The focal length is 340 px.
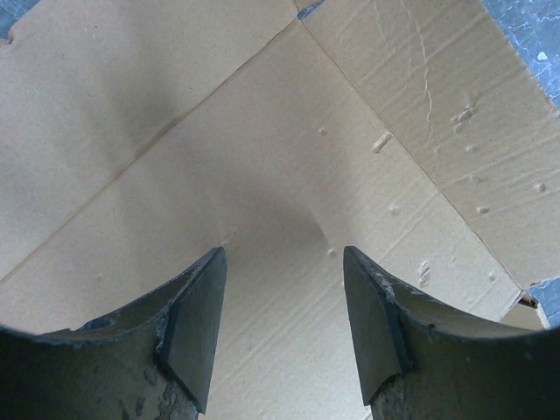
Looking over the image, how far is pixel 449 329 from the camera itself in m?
0.063

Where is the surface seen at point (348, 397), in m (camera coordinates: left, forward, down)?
(-0.032, 0.171, 0.095)

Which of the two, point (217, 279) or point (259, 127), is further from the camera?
point (259, 127)

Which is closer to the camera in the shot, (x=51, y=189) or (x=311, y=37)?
(x=51, y=189)

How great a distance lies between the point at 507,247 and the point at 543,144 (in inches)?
2.24

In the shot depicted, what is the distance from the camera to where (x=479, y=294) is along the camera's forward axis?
17.6 cm

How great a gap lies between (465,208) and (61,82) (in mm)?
187

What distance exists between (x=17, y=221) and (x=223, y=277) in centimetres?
8.8

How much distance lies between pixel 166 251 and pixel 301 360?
84mm

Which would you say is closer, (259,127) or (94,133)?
(94,133)

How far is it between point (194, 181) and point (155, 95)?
0.133 feet

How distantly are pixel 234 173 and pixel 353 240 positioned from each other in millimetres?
67

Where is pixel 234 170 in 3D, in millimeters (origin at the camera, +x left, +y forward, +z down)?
(24, 163, -19)

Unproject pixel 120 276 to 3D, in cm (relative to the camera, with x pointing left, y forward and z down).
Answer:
(7.7, 15.9, 3.1)

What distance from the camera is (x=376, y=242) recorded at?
0.552 feet

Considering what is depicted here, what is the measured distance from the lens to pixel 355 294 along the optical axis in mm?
119

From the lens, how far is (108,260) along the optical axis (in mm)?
156

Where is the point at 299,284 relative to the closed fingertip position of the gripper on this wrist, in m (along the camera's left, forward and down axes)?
(-0.009, 0.017, 0.018)

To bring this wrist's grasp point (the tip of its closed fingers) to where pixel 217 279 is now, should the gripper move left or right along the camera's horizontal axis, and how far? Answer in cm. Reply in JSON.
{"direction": "left", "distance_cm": 2.4}

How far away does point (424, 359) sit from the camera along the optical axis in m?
0.060

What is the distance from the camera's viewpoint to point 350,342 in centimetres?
17.1

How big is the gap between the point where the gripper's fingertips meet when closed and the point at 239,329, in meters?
0.044

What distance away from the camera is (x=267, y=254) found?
0.164m

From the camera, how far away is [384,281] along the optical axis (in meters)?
0.101

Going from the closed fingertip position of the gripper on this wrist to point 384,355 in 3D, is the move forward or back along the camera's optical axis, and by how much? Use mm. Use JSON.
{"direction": "back", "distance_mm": 63}
